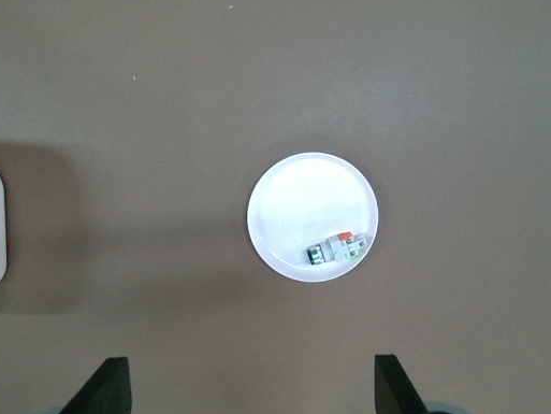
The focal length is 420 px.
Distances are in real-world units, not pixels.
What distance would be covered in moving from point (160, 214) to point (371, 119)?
332mm

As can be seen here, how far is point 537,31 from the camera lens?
563 mm

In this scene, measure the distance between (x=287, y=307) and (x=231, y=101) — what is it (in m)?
0.310

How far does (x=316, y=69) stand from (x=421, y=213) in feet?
0.832

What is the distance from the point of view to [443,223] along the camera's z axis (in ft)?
1.960

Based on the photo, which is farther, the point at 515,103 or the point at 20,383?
the point at 20,383

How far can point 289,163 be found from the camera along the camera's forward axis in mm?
587

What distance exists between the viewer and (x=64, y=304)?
63.2 cm

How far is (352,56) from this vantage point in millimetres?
576

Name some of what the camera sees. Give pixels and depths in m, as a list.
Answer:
- pink plate (294, 194): 0.599 m

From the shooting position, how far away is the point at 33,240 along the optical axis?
62.2 cm

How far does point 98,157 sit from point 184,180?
0.425 feet

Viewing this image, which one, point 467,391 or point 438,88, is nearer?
point 438,88

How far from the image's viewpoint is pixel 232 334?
62.8 cm

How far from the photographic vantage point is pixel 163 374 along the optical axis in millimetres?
639

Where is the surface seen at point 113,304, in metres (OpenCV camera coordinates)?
(-0.246, 0.148, 0.629)

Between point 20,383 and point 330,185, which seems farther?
point 20,383

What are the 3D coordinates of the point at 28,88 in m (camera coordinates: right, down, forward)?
(-0.354, -0.170, 0.597)
